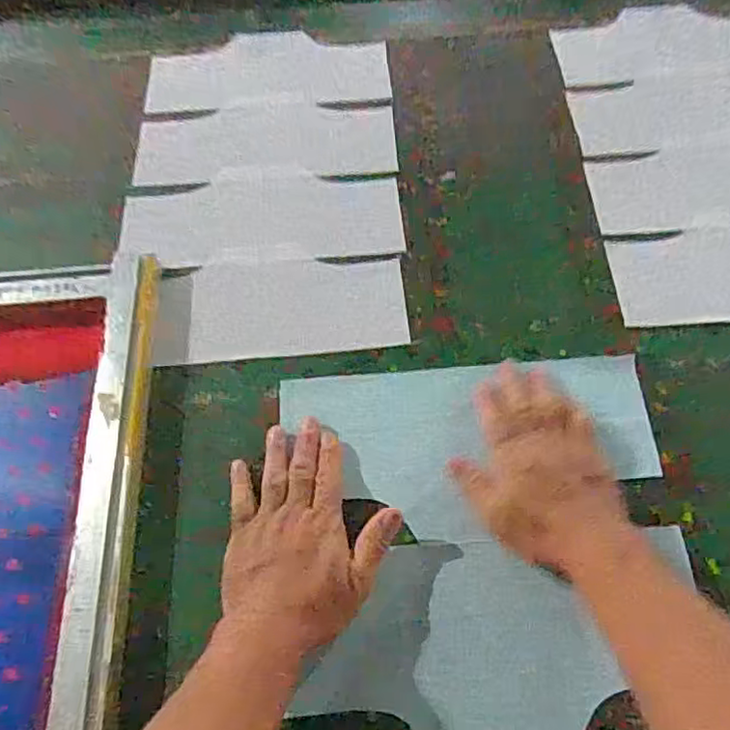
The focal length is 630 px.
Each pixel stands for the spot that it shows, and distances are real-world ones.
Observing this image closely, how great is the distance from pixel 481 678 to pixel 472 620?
0.139ft

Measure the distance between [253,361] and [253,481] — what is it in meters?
0.132

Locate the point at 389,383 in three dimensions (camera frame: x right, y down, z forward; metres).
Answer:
(0.024, 0.019, 0.594)

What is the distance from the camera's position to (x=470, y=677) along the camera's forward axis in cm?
45.0

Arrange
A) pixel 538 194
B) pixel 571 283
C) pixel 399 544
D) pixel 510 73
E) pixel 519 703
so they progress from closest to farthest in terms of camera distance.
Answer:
pixel 519 703 → pixel 399 544 → pixel 571 283 → pixel 538 194 → pixel 510 73

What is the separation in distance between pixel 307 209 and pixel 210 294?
0.153 meters

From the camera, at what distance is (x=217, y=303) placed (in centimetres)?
64.9

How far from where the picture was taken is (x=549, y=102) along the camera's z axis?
0.785m

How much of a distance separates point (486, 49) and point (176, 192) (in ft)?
1.393

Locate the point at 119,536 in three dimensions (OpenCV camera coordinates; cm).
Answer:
(-19.6, 13.8, 50.4)

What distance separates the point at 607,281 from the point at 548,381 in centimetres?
14.7

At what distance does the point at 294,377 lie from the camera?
1.983ft

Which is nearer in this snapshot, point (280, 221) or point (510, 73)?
point (280, 221)

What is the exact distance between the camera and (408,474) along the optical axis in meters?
0.546

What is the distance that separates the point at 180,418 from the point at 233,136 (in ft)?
1.274

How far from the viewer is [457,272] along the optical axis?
658 millimetres

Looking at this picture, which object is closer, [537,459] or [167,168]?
[537,459]

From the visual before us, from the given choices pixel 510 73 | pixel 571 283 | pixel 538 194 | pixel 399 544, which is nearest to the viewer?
pixel 399 544

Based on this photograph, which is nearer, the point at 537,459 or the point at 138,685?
the point at 138,685

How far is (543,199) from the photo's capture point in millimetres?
705

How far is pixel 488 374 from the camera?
0.580 metres

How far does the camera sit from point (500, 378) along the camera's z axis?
22.47 inches

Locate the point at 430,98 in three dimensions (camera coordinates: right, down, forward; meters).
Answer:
(0.080, -0.319, 0.801)
